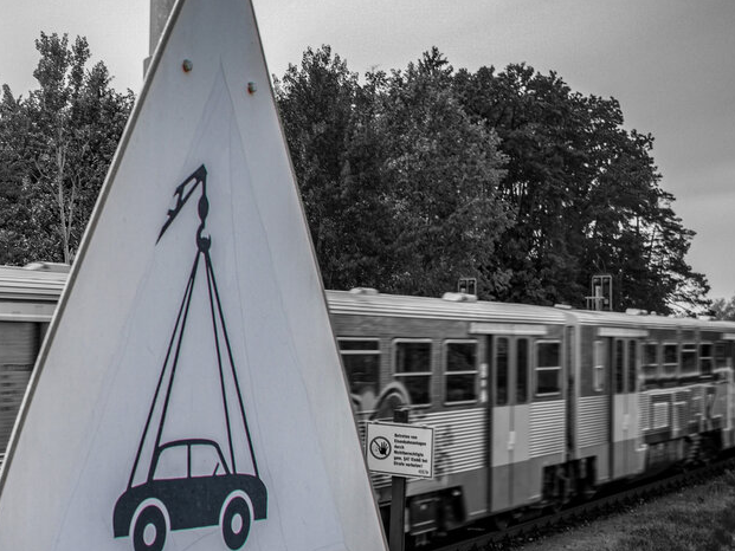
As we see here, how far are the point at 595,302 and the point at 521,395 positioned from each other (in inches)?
358

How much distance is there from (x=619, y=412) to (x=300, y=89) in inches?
472

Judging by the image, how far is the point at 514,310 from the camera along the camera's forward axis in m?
12.5

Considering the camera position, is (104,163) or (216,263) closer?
(216,263)

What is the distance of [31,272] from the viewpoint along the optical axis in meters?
6.48

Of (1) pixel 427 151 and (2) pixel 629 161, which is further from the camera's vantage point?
(2) pixel 629 161

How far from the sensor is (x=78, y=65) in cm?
2531

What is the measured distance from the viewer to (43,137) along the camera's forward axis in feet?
81.2

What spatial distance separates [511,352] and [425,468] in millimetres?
6938

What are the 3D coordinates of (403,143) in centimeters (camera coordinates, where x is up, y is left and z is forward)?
(353, -90, 2624)

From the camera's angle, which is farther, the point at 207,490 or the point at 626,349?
the point at 626,349

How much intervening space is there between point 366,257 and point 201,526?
20.7 m

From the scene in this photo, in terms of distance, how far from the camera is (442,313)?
1095 centimetres

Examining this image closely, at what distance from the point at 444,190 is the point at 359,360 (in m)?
16.9

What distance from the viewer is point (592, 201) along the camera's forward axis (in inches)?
1660

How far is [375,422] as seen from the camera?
5.74 m

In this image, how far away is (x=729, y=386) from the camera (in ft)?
64.3

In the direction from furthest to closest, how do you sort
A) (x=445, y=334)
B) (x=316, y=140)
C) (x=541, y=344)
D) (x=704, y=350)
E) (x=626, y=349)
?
(x=316, y=140) > (x=704, y=350) > (x=626, y=349) > (x=541, y=344) > (x=445, y=334)

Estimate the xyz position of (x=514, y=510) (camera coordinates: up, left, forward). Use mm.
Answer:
(-3311, -2041, 13728)

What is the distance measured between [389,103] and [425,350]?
17.5m

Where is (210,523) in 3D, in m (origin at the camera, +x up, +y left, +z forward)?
(-0.40, 0.26, 1.52)

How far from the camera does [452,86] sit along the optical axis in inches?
1131

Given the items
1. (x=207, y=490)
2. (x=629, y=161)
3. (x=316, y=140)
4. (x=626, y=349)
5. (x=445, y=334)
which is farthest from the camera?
(x=629, y=161)
